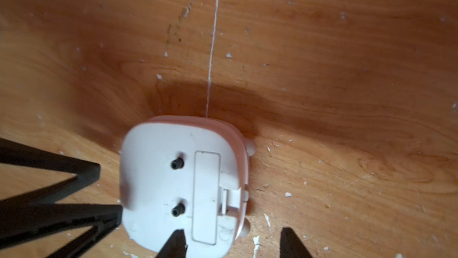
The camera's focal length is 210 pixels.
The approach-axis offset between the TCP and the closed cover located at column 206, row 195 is 3.9 cm.
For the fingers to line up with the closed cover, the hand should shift 1.9 cm to the left.
